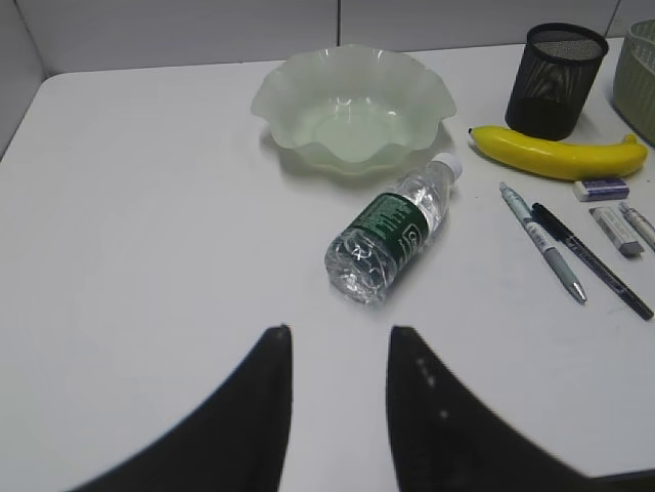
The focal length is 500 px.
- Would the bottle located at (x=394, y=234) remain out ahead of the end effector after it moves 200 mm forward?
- Yes.
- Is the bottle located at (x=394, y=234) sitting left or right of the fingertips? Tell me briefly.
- Right.
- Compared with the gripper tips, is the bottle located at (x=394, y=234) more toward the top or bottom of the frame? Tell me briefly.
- The bottle located at (x=394, y=234) is closer to the top edge than the gripper tips.
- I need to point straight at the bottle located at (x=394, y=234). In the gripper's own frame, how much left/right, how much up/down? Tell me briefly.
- Go 51 mm right and 80 mm down.
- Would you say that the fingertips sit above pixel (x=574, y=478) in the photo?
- Yes.
